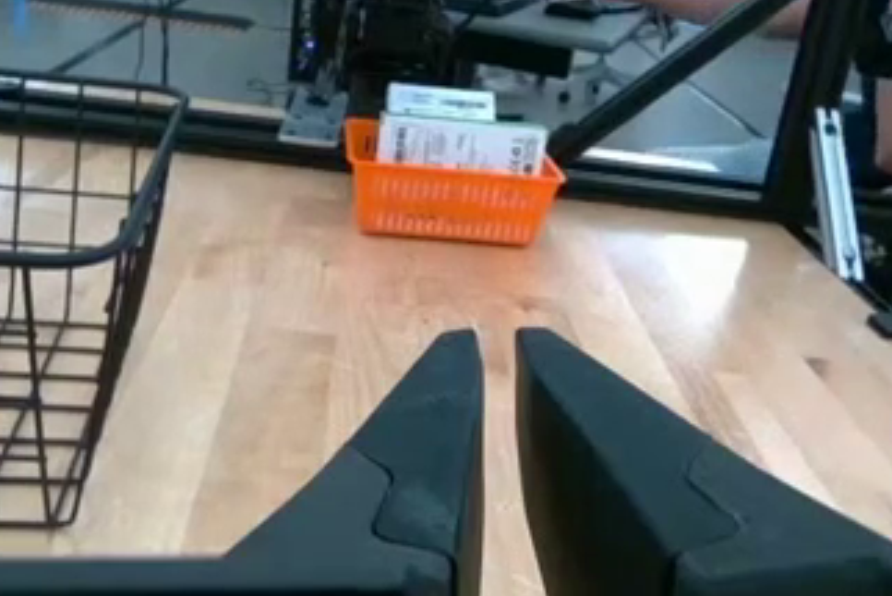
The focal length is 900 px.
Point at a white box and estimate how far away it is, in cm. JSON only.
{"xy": [497, 148], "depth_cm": 62.7}
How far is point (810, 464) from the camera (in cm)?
43.2
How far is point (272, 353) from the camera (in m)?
0.456
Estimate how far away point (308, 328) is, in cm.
48.7
